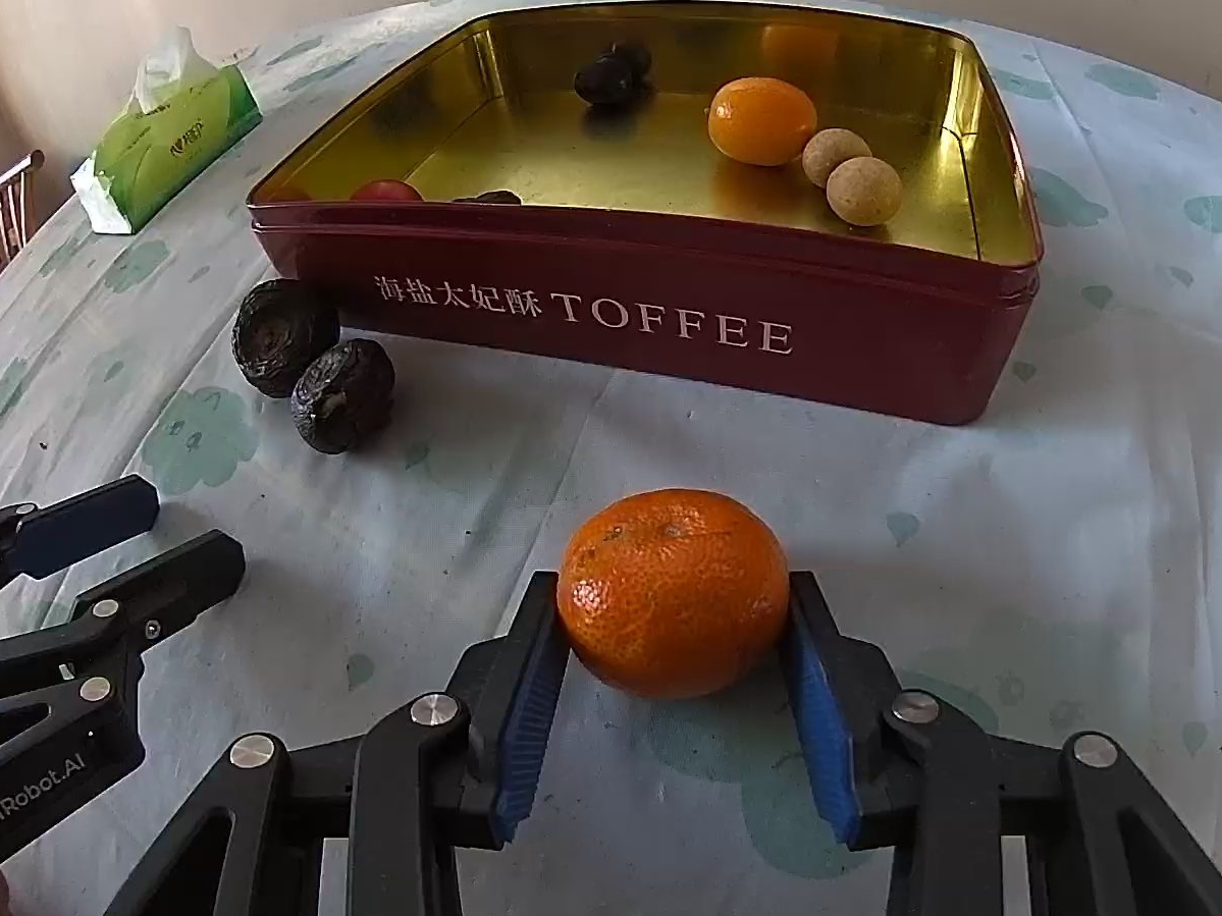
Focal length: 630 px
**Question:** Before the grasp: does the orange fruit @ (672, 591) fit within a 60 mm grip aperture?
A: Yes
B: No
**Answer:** A

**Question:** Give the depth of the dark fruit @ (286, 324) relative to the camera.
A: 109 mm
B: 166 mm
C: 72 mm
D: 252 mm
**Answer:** B

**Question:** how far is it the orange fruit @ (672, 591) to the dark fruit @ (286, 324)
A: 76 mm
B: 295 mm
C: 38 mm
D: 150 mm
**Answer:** D

